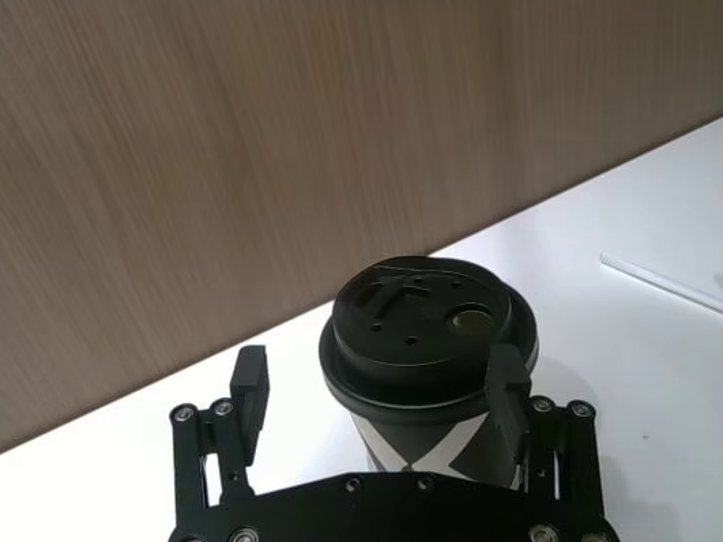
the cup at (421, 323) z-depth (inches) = 8.2
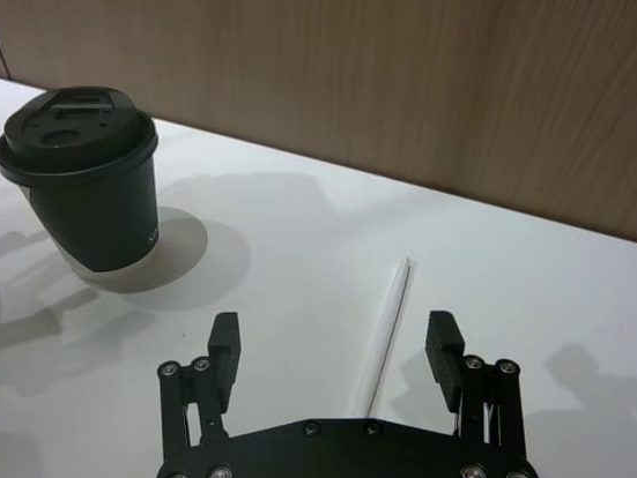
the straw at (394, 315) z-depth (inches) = 11.7
